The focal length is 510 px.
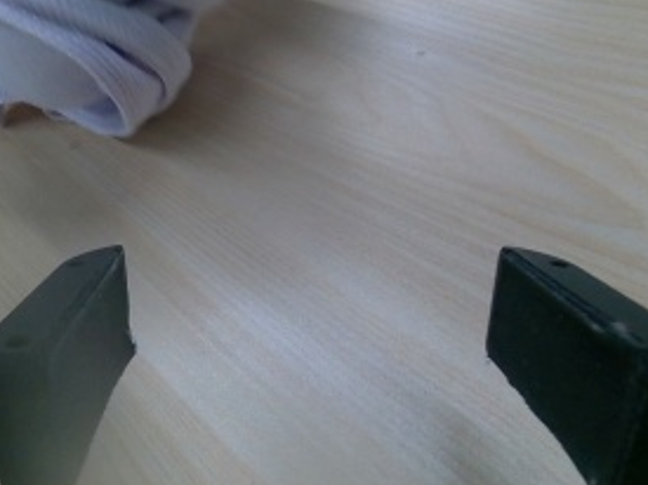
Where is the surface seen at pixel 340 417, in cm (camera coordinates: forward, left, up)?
(14.2, -0.4, -4.8)

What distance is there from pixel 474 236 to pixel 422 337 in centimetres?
4.1

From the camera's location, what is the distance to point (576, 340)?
8.0 centimetres

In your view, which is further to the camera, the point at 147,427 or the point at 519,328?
the point at 147,427

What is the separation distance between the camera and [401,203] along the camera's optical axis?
18.5cm

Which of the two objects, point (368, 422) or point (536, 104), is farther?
point (536, 104)

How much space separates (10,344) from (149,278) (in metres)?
0.116

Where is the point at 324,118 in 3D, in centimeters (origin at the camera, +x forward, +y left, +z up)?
(21.5, 0.1, 5.2)

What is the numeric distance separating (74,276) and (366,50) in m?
0.194

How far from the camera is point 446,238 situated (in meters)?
0.174

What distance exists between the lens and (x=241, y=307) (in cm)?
16.6

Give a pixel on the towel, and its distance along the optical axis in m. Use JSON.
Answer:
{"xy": [83, 43], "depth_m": 0.174}

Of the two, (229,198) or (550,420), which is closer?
(550,420)

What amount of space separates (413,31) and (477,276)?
0.439 ft

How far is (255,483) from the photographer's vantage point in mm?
134

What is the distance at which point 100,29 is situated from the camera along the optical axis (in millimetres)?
174

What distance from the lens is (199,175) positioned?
205 mm

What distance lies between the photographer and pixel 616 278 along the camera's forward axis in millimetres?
160
